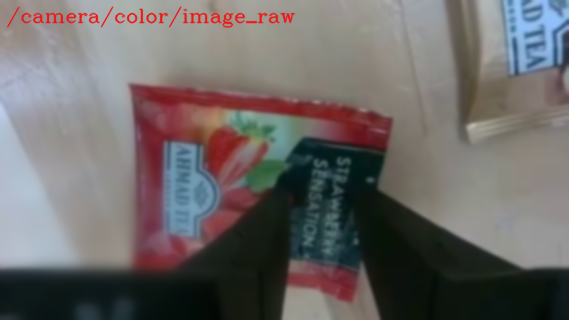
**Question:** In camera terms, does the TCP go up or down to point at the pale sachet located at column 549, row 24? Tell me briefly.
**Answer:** Up, toward the pale sachet located at column 549, row 24.

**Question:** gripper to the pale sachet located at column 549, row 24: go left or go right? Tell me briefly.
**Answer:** Right.

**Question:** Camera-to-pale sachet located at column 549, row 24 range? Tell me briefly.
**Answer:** That's 8 cm.

